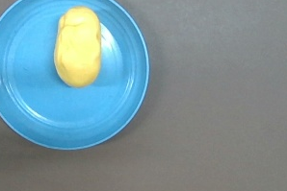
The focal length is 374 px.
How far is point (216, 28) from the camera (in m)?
0.461
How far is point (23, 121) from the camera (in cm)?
46.2
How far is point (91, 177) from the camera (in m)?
0.485
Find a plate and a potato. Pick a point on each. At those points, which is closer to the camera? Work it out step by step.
Plate: at (23, 93), depth ≈ 46.3 cm
Potato: at (77, 47), depth ≈ 41.6 cm
Depths: 41.6 < 46.3
Closer to the camera: potato
